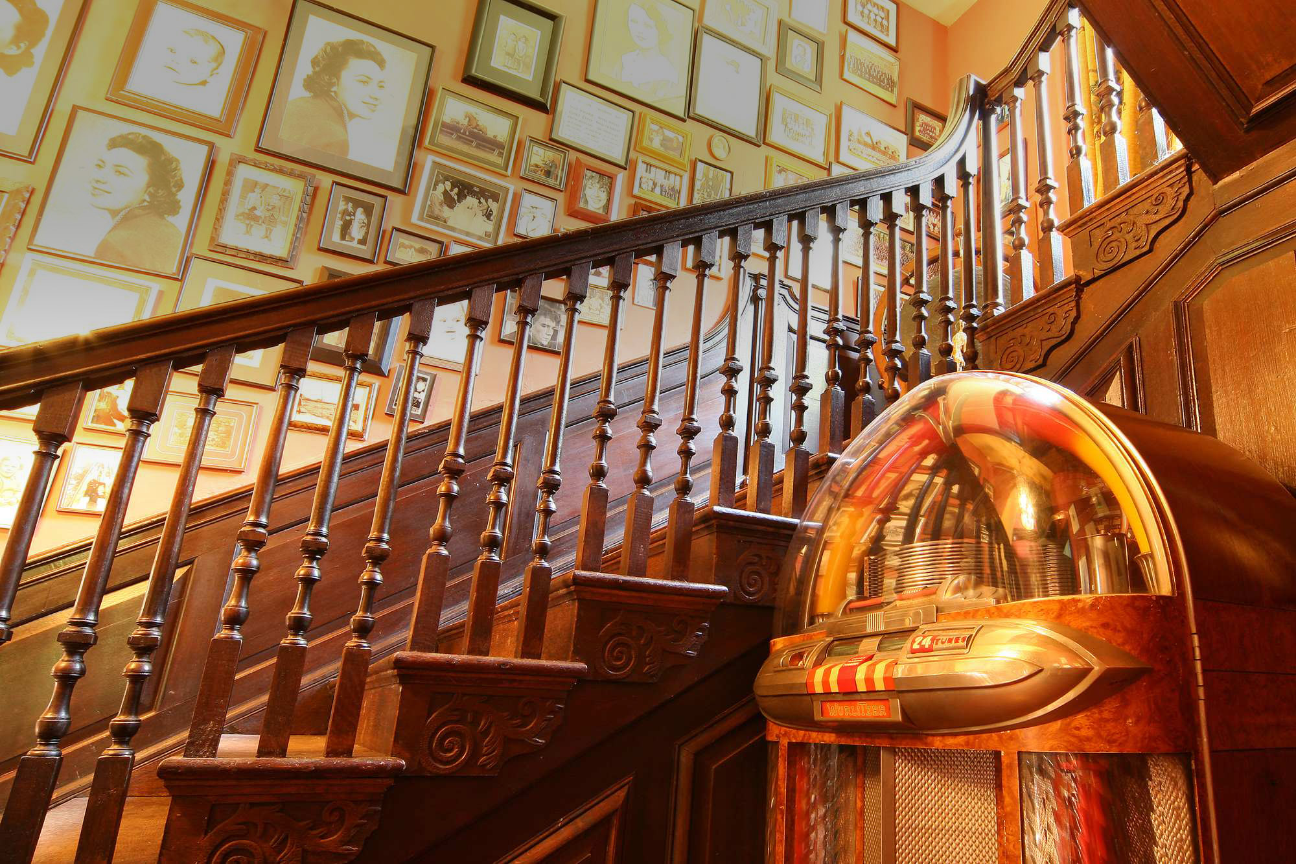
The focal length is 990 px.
[request] Is the turned wooden baluster located at (150, 629) nearer than 3.1 m to the camera or not? Reply YES or NO.
[reply] YES
[request] From the camera's viewpoint, is the spot at (947, 402) closer in than the spot at (1145, 567)? Reply YES or NO.
[reply] NO
[request] Say which is nearer to the lens: the spot at (1160, 35) or the spot at (588, 729).
[reply] The spot at (1160, 35) is the nearer one.
[request] Compute the depth of the wooden column located at (374, 549) in camera coordinates. Report lengths in m. A rough figure will do.
[reply] Depth: 1.7 m.
[request] What's the as-the-crow-flies distance from the turned wooden baluster located at (150, 629) to the wooden column located at (374, 549)? Report lengths in m. A rough figure will do.
[reply] It's about 0.4 m.
